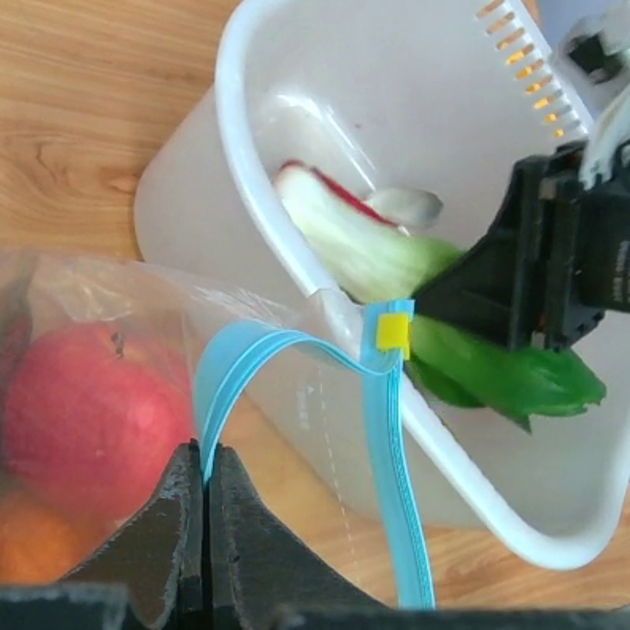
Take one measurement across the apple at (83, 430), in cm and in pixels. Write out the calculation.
Physical size ≈ 7.0 cm
Edge pixels: (38, 494), (150, 336)
Apparent size = √((150 − 38)² + (494 − 336)²) = 194 px
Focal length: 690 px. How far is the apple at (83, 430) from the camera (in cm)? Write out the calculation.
Distance = focal length × physical size ÷ apparent size = 690 × 7.0 ÷ 194 = 24.9 cm
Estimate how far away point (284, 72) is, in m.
0.482
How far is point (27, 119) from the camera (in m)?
0.395
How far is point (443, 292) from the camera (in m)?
0.391
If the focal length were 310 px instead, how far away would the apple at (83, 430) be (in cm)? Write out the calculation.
Distance = focal length × physical size ÷ apparent size = 310 × 7.0 ÷ 194 = 11.2 cm
